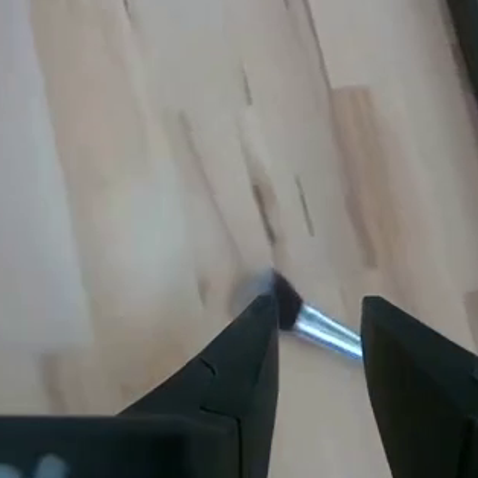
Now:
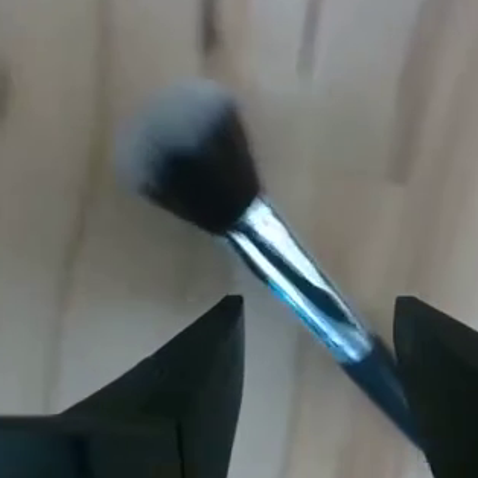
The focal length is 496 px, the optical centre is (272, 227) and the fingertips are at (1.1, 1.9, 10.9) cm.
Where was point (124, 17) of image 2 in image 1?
[239, 240]
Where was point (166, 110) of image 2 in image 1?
[263, 276]
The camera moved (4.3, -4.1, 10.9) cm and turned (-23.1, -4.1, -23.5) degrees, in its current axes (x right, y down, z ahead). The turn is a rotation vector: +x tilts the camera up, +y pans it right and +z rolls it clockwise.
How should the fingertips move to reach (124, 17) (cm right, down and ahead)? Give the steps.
In image 1: (239, 240)
Lens distortion: small
Without the rotation = (239, 240) rotated by (23.1, 4.1, 23.5) degrees = (313, 28)
Disparity in x = 313 − 124 = 189 px
Pixels from centre = 313 − 272 = 41 px
Depth = (focal length × move right − pixels from centre × move ahead) ÷ disparity = (496 × 4.3 − 41 × 10.9) ÷ 189 = (2132.8 − 446.9) ÷ 189 = 1685.9 ÷ 189 = 8.9 cm
Right of the camera = (x − centre x) × depth ÷ focal length = (124 − 272) × 8.9 ÷ 496 = -2.7 cm
Down from the camera = (y − centre y) × depth ÷ focal length = (17 − 227) × 8.9 ÷ 496 = -3.8 cm
From the fingertips = (right, down, depth) − fingertips = (-2.7, -3.8, 8.9) − (1.1, 1.9, 10.9) = (-3.8, -5.7, -2.0) cm
Would the fingertips close on that exact spot? no
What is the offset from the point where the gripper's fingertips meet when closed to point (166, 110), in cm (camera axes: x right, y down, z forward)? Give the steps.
In image 1: (263, 276)
Lens distortion: small
Without the rotation = (263, 276) rotated by (23.1, 4.1, 23.5) degrees = (321, 76)
Disparity in x = 321 − 166 = 155 px
Pixels from centre = 321 − 272 = 49 px
Depth = (focal length × move right − pixels from centre × move ahead) ÷ disparity = (496 × 4.3 − 49 × 10.9) ÷ 155 = (2132.8 − 534.1) ÷ 155 = 1598.7 ÷ 155 = 10.3 cm
Right of the camera = (x − centre x) × depth ÷ focal length = (166 − 272) × 10.3 ÷ 496 = -2.2 cm
Down from the camera = (y − centre y) × depth ÷ focal length = (110 − 227) × 10.3 ÷ 496 = -2.4 cm
From the fingertips = (right, down, depth) − fingertips = (-2.2, -2.4, 10.3) − (1.1, 1.9, 10.9) = (-3.3, -4.3, -0.6) cm
Would the fingertips close on that exact spot? no
